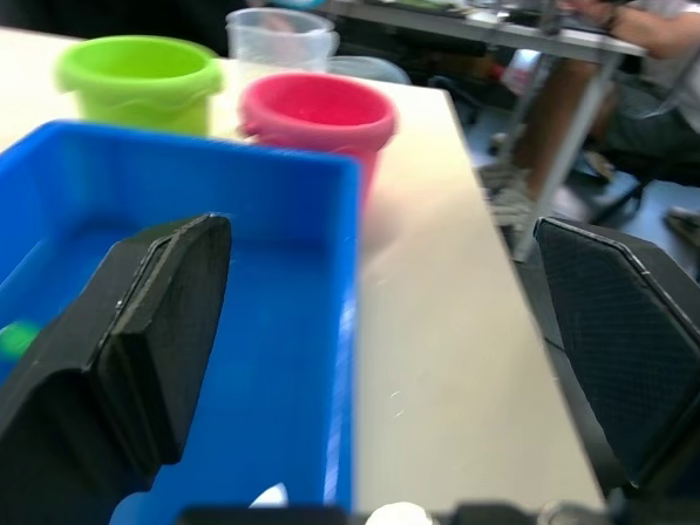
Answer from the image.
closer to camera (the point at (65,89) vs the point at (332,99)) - The point at (65,89)
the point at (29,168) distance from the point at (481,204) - 0.349 meters
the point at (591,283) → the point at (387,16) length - 1.144 meters
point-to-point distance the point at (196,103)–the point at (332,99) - 0.108 meters
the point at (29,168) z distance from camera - 0.251 meters
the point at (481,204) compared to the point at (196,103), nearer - The point at (196,103)
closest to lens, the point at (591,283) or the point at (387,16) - The point at (591,283)
